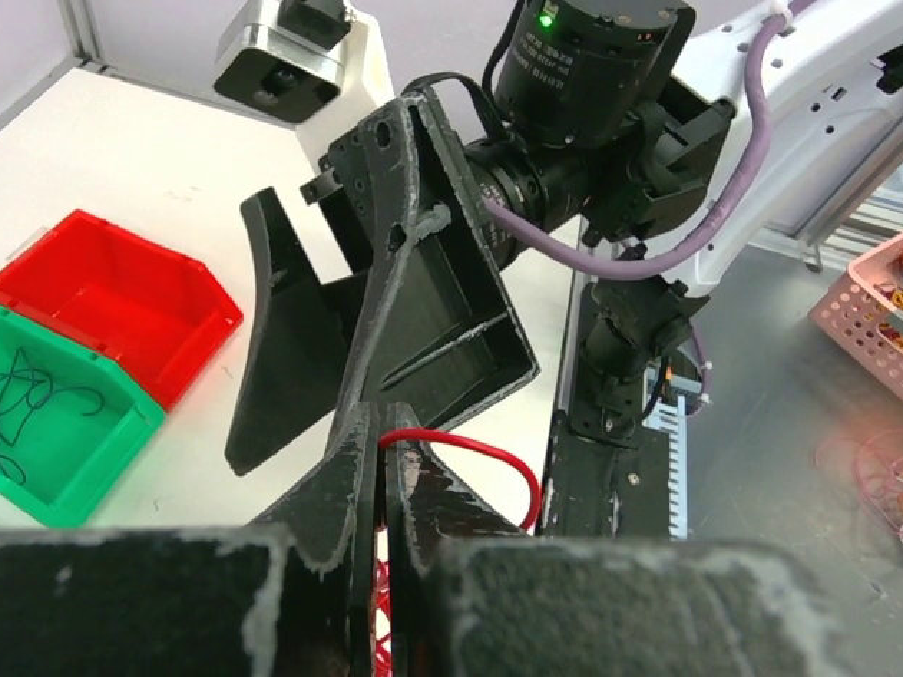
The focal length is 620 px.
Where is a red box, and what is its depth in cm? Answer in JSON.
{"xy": [113, 290], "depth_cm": 61.9}
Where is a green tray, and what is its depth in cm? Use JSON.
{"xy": [62, 405], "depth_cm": 53.9}
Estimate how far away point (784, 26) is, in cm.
31.4
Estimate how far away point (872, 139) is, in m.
0.689
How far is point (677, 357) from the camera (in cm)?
66.0
